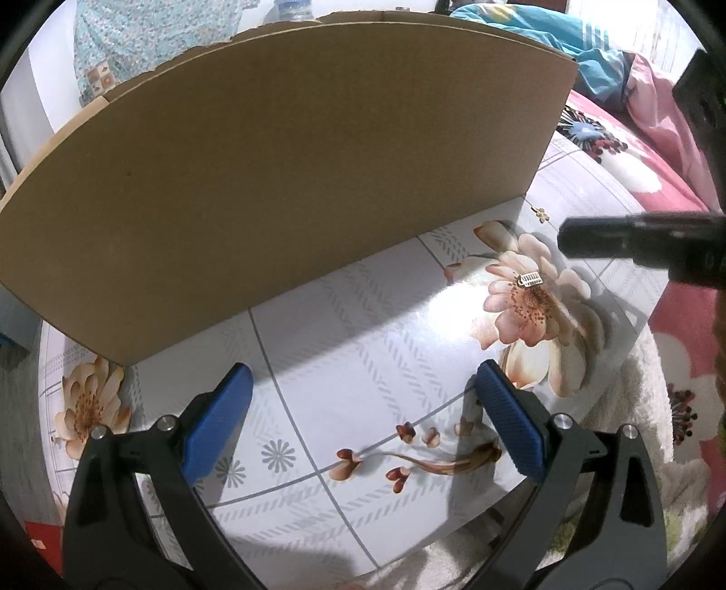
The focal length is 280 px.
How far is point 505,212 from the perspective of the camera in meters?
0.164

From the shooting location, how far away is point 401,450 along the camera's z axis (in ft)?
0.316

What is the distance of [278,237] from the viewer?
0.100 metres

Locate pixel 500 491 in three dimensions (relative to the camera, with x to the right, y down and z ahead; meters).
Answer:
(0.057, 0.085, 0.083)

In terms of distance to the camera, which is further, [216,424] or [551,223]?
[551,223]

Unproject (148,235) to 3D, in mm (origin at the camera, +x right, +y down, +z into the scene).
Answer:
(-68, -17, 67)

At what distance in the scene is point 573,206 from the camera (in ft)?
0.545

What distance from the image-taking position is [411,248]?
14.8cm

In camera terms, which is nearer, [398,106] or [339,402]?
[398,106]

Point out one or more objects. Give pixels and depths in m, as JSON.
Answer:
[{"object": "little gold flower-shaped earring", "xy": [540, 213], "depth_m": 0.164}, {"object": "cardboard box", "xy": [281, 172], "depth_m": 0.078}, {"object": "small silvery comb-shaped charm", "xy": [530, 277], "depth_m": 0.138}]

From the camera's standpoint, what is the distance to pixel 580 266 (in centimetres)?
14.2

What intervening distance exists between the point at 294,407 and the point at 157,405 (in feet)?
0.245

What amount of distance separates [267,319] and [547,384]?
5.47 inches

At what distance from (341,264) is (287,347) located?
4.9cm

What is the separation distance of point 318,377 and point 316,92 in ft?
0.343

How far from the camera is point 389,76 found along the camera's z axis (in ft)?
0.209

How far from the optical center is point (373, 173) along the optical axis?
3.81 inches

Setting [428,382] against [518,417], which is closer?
[518,417]
